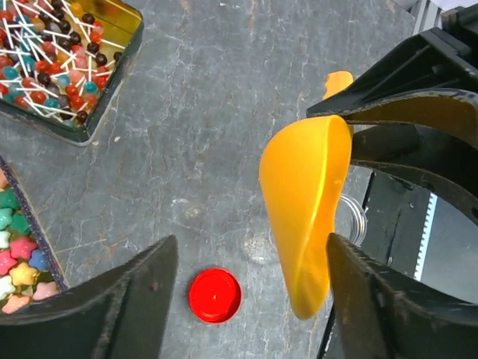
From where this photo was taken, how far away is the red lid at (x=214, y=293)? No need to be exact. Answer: About 42 centimetres.
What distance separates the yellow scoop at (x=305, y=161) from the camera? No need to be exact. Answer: About 17 centimetres.
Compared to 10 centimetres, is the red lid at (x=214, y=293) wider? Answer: Nope.
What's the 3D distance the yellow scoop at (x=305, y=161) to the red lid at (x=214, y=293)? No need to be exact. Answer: About 29 centimetres.
